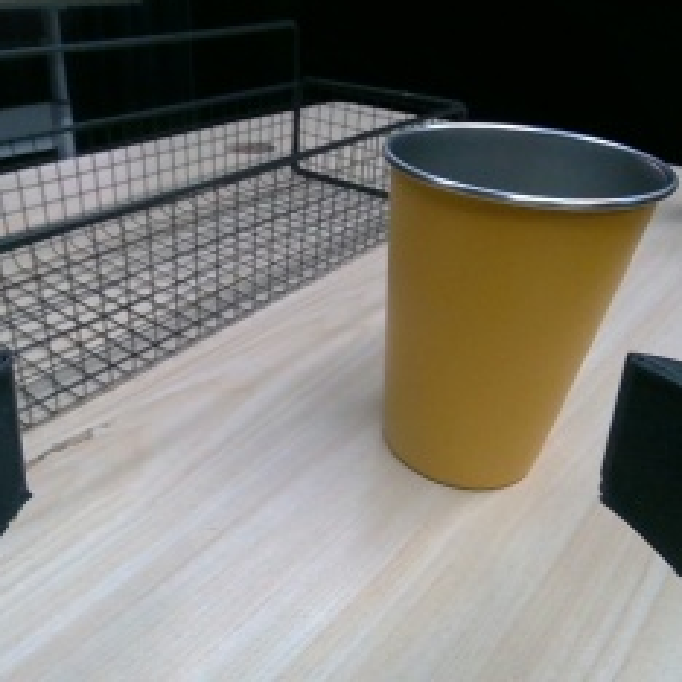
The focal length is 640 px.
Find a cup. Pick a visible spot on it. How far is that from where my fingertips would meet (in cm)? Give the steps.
Where the fingertips would meet: at (310, 374), depth ~ 11.4 cm
Cup: at (508, 295), depth ~ 17.7 cm
Ahead = object depth - fingertip depth = 17.7 - 11.4 = 6.3 cm
Right of the fingertips ~ 6.1 cm
Down from the fingertips ~ -1.8 cm
Total distance = sqrt(ahead**2 + right**2 + down**2) = sqrt(6.3**2 + 6.1**2 + (-1.8)**2) = 9.0 cm
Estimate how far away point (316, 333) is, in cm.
32.0
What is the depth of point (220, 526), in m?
0.212
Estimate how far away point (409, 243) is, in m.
0.191
